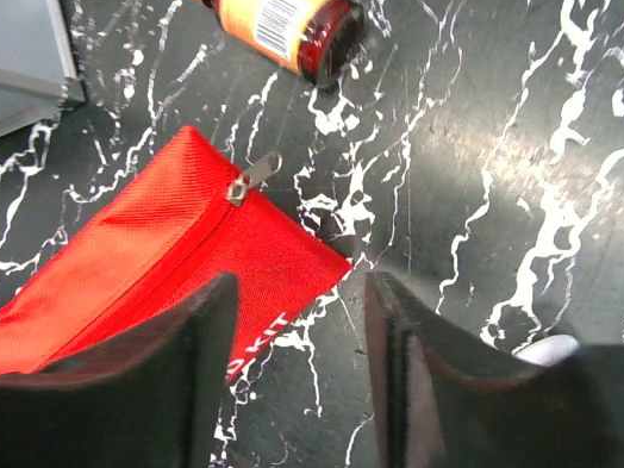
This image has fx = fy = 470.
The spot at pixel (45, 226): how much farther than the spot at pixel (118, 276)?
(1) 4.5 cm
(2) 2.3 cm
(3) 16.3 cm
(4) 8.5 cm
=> (3) 16.3 cm
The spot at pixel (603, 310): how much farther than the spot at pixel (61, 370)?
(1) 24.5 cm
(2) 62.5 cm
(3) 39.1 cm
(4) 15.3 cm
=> (4) 15.3 cm
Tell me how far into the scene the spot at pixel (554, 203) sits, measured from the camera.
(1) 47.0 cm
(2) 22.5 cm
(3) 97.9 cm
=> (2) 22.5 cm
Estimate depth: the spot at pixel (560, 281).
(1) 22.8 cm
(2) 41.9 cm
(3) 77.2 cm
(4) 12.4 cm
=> (1) 22.8 cm
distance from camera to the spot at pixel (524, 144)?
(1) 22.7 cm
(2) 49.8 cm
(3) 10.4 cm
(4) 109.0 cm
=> (1) 22.7 cm
